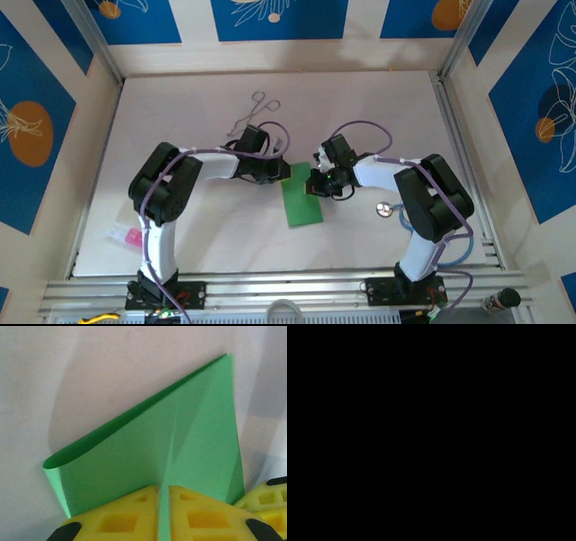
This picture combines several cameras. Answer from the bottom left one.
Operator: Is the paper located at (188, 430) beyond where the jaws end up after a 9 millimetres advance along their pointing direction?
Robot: yes
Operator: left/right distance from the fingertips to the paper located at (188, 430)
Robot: 0.4 inches right
